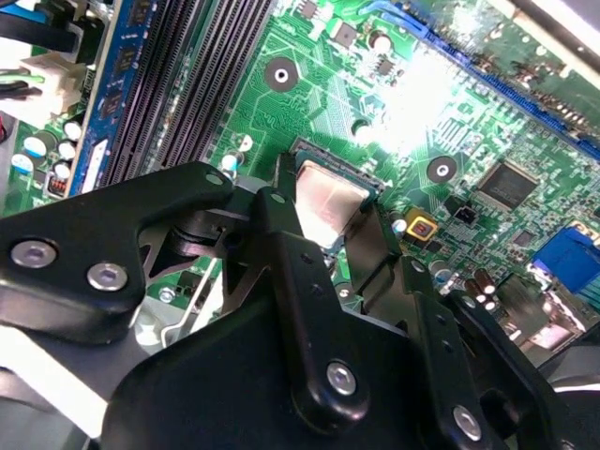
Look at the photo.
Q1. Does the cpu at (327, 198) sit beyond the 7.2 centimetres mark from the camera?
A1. yes

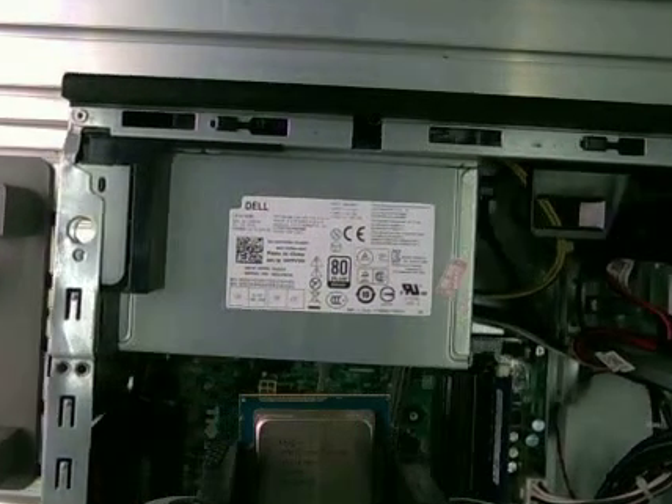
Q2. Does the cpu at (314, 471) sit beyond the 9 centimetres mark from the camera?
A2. yes

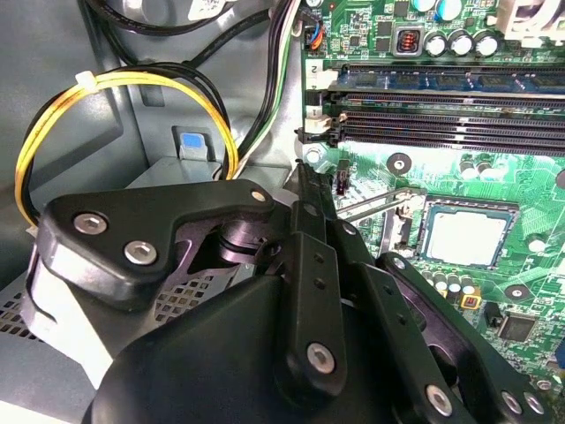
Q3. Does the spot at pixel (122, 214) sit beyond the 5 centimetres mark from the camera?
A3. yes

